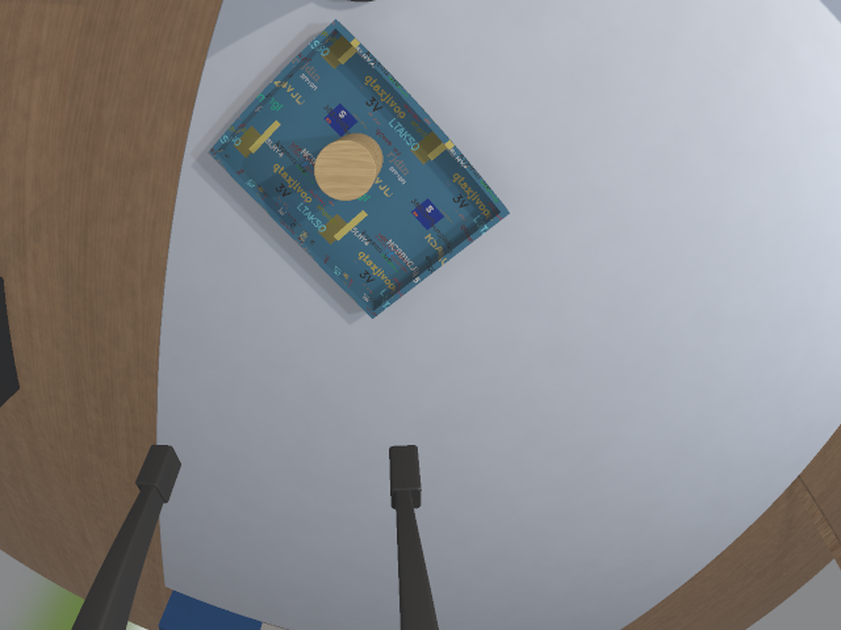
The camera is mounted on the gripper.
Prompt: Ignoring left-right and up-down, how far ahead of the fingers along the tool axis is the cylinder seen at column 348, row 167? Give it in cm.
Response: approx. 28 centimetres

Prompt: If the end effector travels 90 centimetres straight along where it's pointed, does it stop short of the tray seen at column 406, row 192? (yes/no)
Response: no

Prompt: Is the gripper's aim off the tray seen at column 406, row 192 by no more than 5 centimetres? (yes/no)
Response: no

